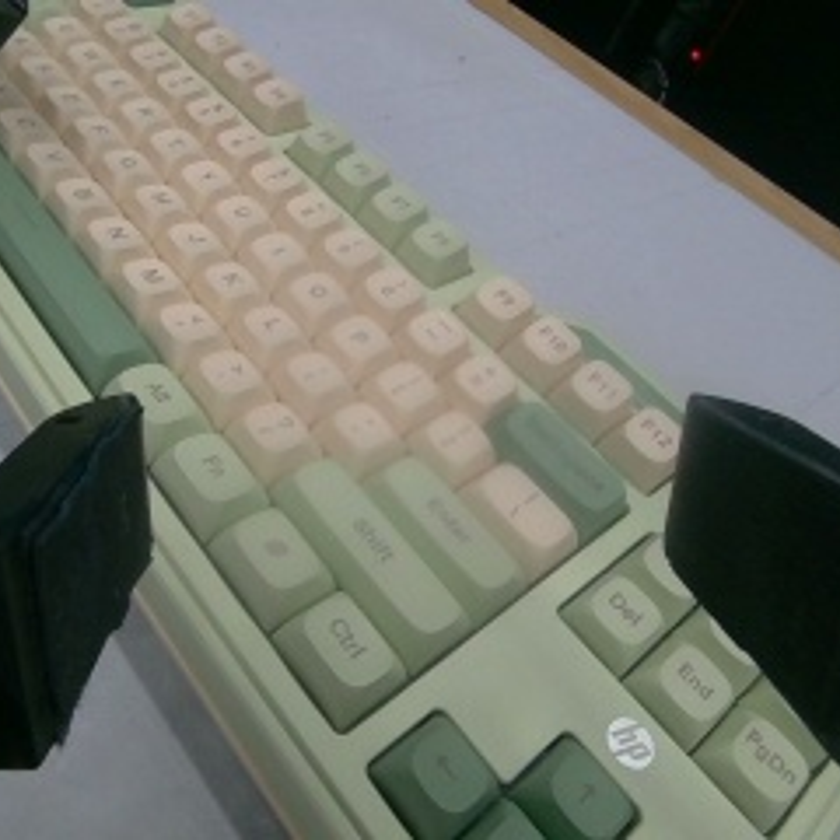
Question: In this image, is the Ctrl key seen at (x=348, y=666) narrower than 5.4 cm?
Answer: Yes.

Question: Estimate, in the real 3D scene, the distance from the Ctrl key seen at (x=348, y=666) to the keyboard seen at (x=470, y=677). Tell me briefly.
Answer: Roughly 2.8 cm in a straight line.

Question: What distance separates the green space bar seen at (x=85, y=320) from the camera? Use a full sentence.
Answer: The green space bar seen at (x=85, y=320) sits about 18.4 cm away.

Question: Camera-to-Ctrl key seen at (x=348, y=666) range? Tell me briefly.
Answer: Around 14.4 cm.

